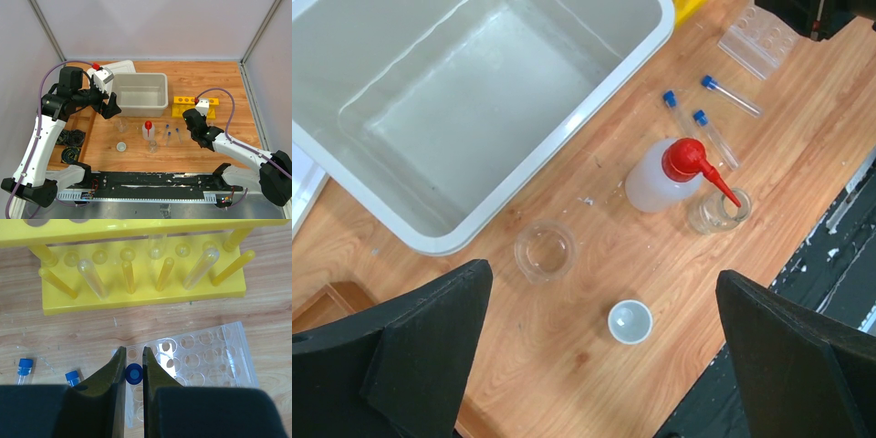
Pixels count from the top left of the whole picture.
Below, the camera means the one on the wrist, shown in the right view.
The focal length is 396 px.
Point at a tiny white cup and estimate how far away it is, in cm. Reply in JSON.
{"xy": [629, 321], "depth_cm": 41.2}
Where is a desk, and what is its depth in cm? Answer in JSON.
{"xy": [793, 146], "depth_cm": 48.8}
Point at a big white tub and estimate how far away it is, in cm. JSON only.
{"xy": [465, 119], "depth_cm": 43.5}
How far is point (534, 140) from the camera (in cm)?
44.1
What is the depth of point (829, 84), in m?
0.50
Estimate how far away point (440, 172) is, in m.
0.43
